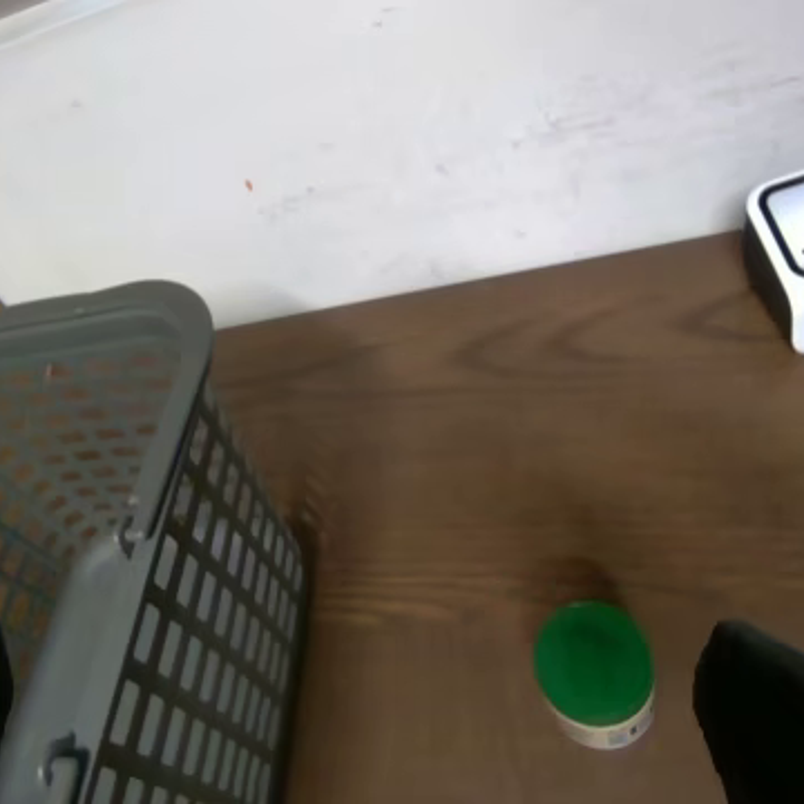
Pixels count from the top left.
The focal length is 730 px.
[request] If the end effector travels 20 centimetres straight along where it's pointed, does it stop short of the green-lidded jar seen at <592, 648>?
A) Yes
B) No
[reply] A)
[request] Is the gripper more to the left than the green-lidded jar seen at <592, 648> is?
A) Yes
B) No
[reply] A)
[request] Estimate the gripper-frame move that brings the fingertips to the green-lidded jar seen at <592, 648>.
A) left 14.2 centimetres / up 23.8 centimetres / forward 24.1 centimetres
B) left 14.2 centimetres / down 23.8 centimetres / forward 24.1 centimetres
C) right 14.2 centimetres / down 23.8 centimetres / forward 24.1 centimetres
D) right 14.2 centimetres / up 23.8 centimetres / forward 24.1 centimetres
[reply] C)
